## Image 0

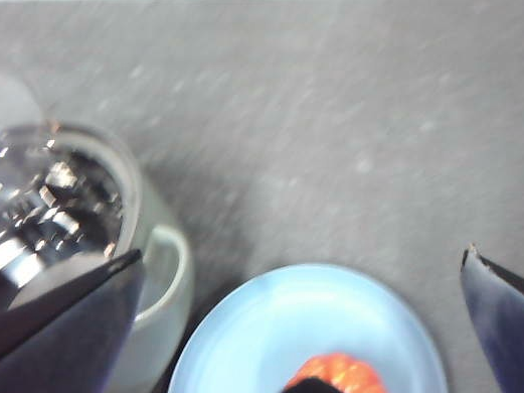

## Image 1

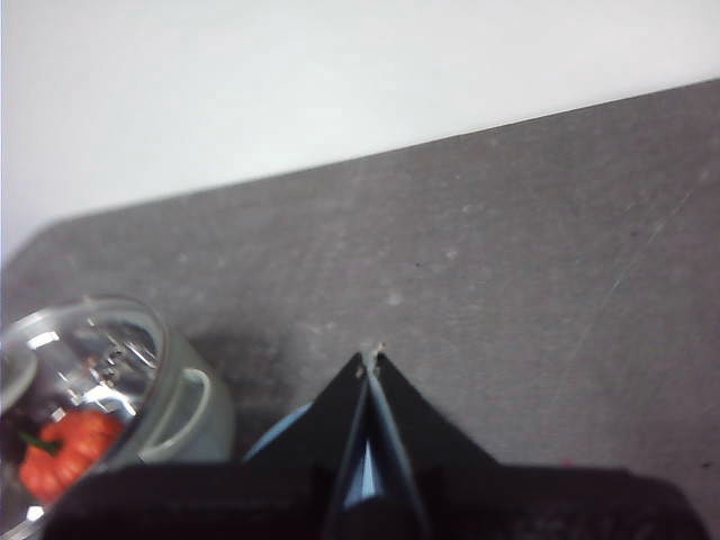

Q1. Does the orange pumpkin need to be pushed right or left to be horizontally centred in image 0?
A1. Left

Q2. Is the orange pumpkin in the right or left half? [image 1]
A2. Left

